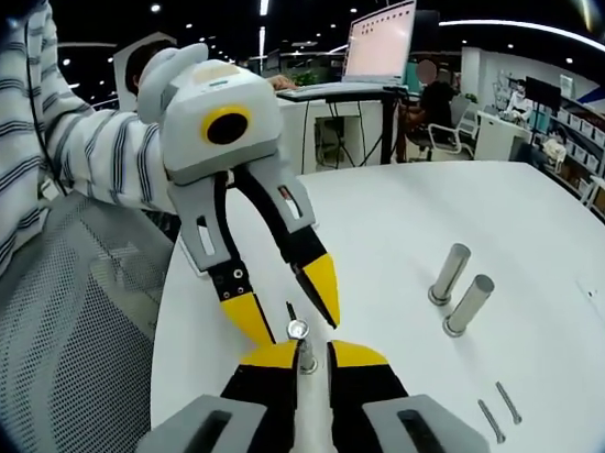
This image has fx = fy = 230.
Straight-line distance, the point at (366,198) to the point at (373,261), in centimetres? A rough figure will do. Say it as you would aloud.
Fourteen centimetres.

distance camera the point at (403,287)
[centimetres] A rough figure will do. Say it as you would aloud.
Twenty-two centimetres.

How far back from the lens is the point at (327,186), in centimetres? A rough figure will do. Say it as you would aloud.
Forty-one centimetres.

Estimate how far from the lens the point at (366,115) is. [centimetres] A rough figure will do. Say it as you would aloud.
One hundred seventy-one centimetres.

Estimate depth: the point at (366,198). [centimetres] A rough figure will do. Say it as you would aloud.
Thirty-seven centimetres.

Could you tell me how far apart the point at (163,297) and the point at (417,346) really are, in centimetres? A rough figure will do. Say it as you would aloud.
Twenty-seven centimetres.

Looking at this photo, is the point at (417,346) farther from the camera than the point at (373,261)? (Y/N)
N.

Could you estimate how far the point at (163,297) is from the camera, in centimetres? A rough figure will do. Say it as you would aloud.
Twenty-three centimetres.

